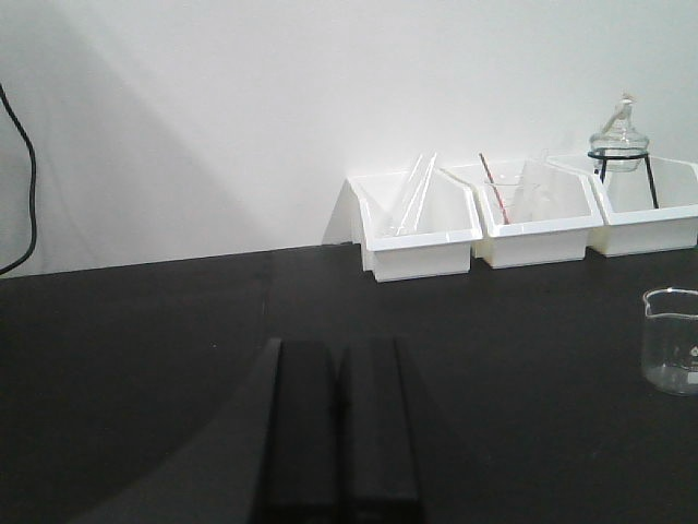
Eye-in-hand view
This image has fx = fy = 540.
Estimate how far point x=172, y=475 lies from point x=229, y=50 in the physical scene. approximately 823 millimetres
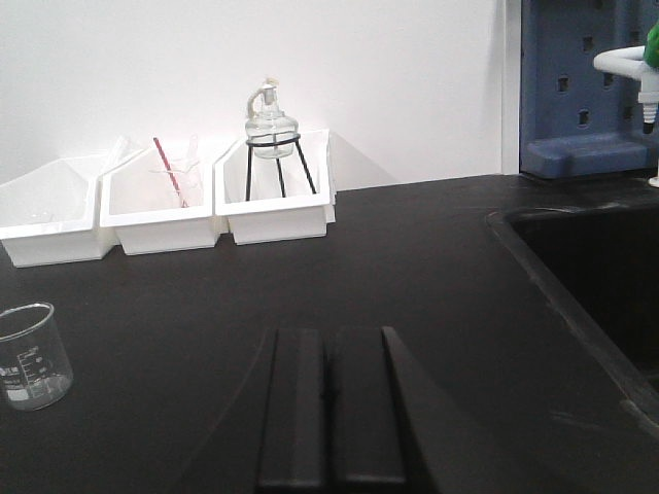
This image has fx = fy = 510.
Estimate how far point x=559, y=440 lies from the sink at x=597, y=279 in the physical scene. approximately 368 millimetres
